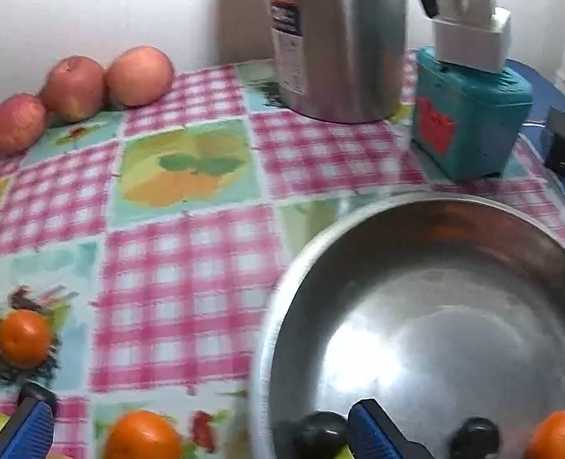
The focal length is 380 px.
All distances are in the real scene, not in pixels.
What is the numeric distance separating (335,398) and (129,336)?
0.409ft

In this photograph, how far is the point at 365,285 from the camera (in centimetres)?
21.7

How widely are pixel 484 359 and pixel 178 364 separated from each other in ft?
0.584

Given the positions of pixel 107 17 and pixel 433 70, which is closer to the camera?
pixel 433 70

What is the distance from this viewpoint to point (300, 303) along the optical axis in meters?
0.187

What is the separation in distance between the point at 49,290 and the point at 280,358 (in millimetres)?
176

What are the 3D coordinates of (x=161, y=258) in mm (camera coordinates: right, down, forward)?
(-80, 19, 242)

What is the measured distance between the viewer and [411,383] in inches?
7.22

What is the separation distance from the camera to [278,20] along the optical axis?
29.3 centimetres

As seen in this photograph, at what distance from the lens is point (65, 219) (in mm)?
272

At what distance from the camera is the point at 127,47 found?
0.394m

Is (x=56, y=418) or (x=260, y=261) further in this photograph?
(x=260, y=261)

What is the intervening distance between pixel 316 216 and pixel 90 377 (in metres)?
0.179

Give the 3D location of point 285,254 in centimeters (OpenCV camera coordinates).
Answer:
(0.2, 1.6, 24.1)

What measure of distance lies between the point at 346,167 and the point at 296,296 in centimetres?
14.3

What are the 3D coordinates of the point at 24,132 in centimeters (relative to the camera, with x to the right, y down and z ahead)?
(-27.5, -12.2, 34.2)

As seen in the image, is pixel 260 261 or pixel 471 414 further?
pixel 260 261

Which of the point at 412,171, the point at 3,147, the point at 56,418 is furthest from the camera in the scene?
the point at 3,147

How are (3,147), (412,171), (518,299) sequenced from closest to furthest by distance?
(518,299) < (412,171) < (3,147)

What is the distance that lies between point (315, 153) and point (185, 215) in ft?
0.383

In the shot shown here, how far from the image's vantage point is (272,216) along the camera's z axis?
0.262 meters

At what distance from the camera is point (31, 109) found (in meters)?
0.344

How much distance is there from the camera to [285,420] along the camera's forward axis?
15.5 centimetres
